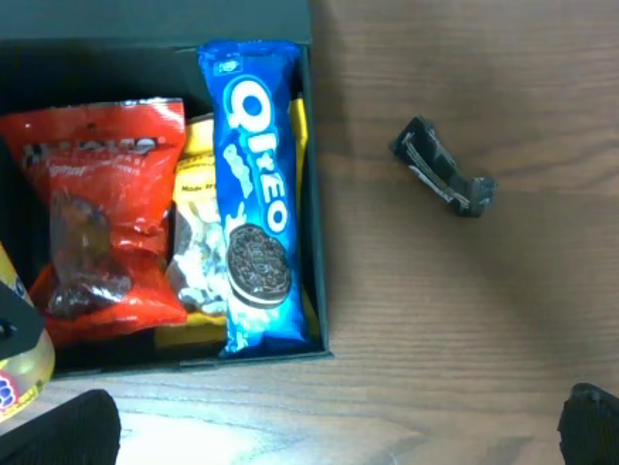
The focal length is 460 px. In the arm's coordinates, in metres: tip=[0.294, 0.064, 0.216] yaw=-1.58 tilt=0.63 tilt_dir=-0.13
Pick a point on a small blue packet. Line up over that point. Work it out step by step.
Small blue packet: pixel (247, 68)
Spot straight below the gripper: (308, 368)
Gap right in the image ≈ -0.039 m
Gap up in the image ≈ 0.165 m
Image right, in the arm's axes = (cos(yaw), sin(yaw)) = (cos(-1.58), sin(-1.58)) = (-0.009, -1.000)
Image up, in the arm's axes = (-sin(yaw), cos(yaw)) = (1.000, -0.009)
Move = gap right × image right + gap up × image up = -0.039 × (-0.009, -1.000) + 0.165 × (1.000, -0.009) = (0.165, 0.038) m
Target = tip + move = (0.294, 0.064) + (0.165, 0.038) = (0.459, 0.102) m
Length of the move = √(0.165² + 0.038²) = 0.169 m
Lined up already (within 0.02 m)? 0.169 ≥ 0.02, so no
